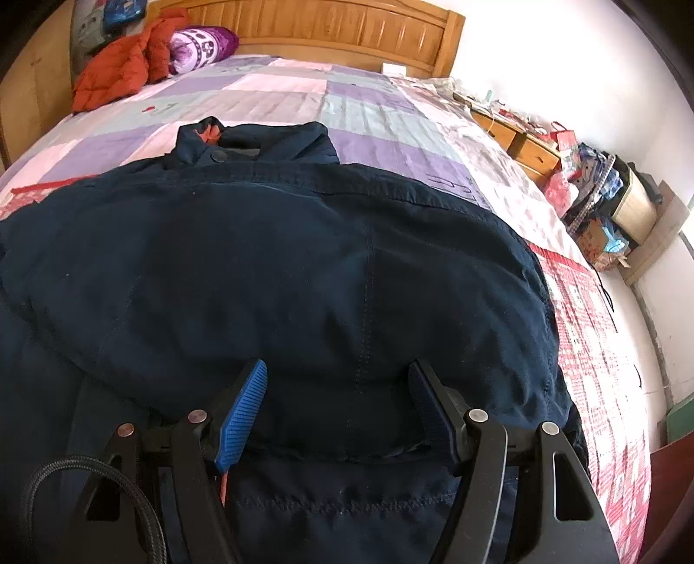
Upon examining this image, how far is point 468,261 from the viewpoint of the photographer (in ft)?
0.48

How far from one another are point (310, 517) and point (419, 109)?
98.2 centimetres

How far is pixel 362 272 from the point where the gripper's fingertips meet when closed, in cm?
4.8

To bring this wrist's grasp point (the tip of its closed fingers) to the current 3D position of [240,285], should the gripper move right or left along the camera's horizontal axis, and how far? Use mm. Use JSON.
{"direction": "left", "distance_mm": 51}

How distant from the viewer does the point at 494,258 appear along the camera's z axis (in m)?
0.15

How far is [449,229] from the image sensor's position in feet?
0.53

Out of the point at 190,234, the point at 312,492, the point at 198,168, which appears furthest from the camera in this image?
the point at 198,168

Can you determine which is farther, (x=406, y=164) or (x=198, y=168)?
(x=406, y=164)

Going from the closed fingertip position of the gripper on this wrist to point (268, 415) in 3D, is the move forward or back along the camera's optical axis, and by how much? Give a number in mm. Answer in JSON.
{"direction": "back", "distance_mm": 22}

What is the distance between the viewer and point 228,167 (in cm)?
18.5

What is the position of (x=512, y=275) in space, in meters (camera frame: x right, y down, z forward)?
(0.110, -0.011, 0.147)

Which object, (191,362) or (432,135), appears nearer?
(191,362)

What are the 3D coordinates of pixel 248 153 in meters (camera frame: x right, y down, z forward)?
(-0.102, -0.152, 0.252)

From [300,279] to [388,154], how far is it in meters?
0.36

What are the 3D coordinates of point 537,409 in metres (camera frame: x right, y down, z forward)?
(0.113, 0.068, 0.111)

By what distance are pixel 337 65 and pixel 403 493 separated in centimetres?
173.4

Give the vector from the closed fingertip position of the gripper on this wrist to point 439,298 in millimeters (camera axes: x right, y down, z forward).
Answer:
(48, -33, 0)

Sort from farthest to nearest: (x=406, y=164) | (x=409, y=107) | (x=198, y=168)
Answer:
(x=409, y=107), (x=406, y=164), (x=198, y=168)

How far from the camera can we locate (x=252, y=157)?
237mm

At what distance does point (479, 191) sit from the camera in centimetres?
40.1

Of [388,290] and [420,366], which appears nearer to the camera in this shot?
[420,366]

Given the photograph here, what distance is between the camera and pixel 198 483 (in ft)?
0.14

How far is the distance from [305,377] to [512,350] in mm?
108

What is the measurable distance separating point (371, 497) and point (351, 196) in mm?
178

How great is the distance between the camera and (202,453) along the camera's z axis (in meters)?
0.06

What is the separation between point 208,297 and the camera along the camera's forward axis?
0.12 m

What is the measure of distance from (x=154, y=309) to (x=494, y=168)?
71.6cm
